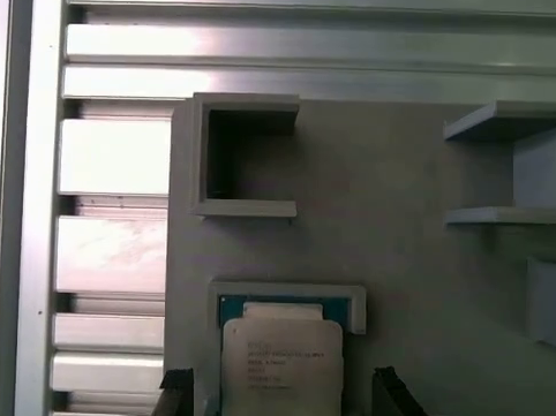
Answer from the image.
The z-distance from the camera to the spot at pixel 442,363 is 18 cm.
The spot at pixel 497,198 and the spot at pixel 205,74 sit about 13 cm from each other.
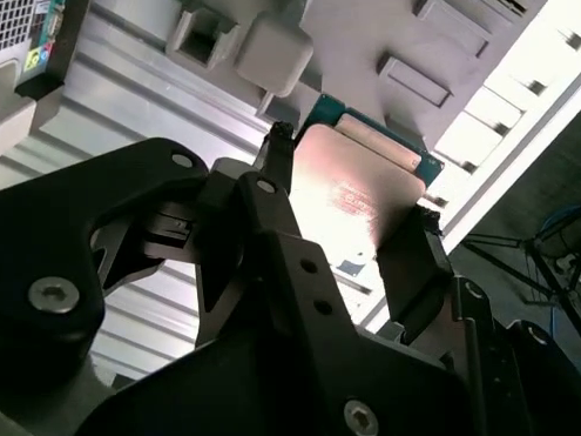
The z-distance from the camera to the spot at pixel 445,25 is 32 cm.
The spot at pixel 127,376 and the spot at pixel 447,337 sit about 54 cm from each other.
